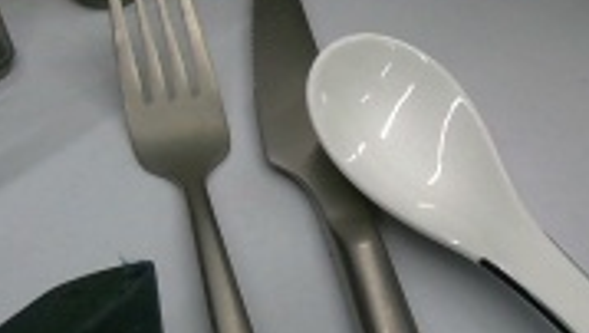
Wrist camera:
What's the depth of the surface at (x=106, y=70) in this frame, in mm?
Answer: 213 millimeters
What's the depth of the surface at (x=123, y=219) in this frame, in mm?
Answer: 174 millimeters
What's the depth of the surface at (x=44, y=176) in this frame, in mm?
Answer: 184 millimeters
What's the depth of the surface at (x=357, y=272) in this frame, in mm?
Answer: 154 millimeters
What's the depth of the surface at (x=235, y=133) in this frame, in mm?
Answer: 193 millimeters
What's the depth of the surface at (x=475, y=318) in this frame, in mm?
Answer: 150 millimeters
